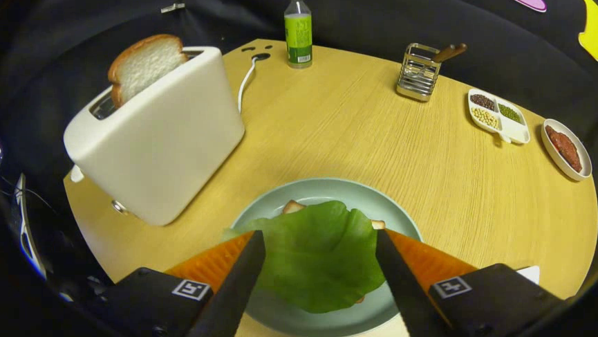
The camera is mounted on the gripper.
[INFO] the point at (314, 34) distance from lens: 59 cm
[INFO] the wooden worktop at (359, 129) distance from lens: 35 cm
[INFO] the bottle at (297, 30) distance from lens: 41 cm
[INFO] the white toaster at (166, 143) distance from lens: 21 cm
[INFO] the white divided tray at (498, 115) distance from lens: 31 cm
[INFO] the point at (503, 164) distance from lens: 27 cm
